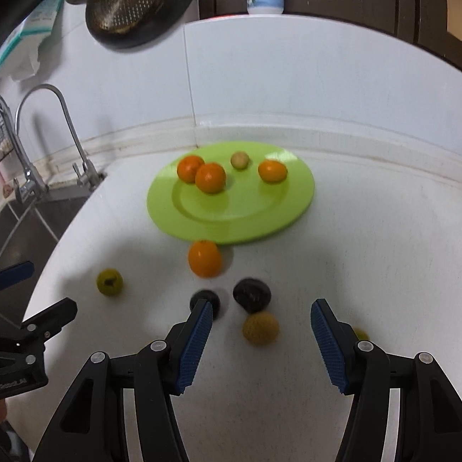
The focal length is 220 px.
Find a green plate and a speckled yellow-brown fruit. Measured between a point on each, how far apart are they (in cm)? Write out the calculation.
Green plate: at (251, 209), depth ~ 24.9 cm
Speckled yellow-brown fruit: at (261, 328), depth ~ 14.9 cm
Difference in the image plane ~ 10.1 cm
Depth difference = 24.9 - 14.9 = 10.0 cm
Straight-line distance = sqrt(difference in the image plane**2 + depth difference**2) = sqrt(10.1**2 + 10.0**2) = 14.2 cm
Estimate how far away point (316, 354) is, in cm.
15.4
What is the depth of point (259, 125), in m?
0.33
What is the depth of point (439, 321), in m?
0.16
